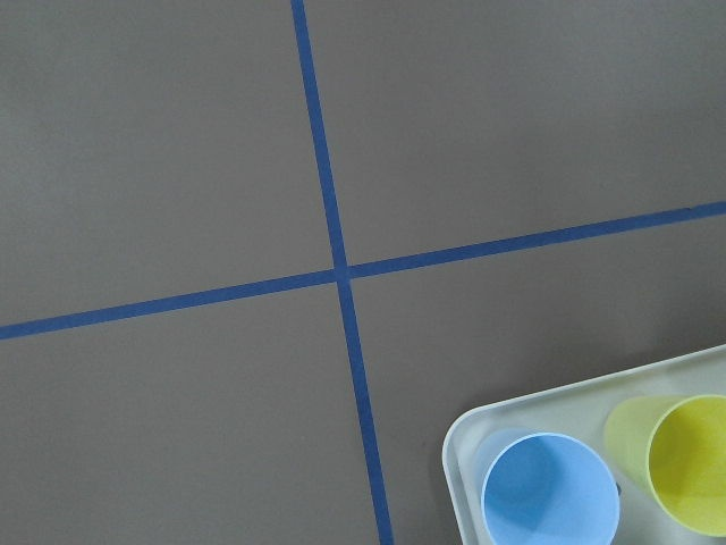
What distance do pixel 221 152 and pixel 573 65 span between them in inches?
11.07

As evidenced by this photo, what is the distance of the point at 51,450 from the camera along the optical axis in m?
0.38

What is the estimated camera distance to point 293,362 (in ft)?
1.27

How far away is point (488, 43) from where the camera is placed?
0.41 metres

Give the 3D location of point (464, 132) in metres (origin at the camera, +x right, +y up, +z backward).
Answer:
(0.078, 0.110, -0.405)

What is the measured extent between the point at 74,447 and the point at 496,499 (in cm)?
30.4

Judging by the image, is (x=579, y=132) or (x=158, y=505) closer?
(x=158, y=505)

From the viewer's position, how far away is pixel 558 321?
0.39 meters

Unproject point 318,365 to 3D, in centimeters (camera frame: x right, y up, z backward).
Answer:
(-3.3, -6.5, -38.6)

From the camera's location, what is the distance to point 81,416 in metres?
0.38

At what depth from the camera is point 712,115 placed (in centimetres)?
40.3

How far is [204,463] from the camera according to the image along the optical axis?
379 mm

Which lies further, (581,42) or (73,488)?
(581,42)

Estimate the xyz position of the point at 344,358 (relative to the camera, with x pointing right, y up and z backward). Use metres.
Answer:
(-0.014, -0.060, -0.386)

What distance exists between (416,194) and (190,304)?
0.19m

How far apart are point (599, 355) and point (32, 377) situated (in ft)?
1.36

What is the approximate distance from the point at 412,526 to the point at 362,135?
0.29 m

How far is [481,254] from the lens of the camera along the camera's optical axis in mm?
393

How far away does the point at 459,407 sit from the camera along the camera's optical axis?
0.38 metres

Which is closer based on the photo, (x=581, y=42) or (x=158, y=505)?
(x=158, y=505)

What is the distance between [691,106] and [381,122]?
9.40 inches
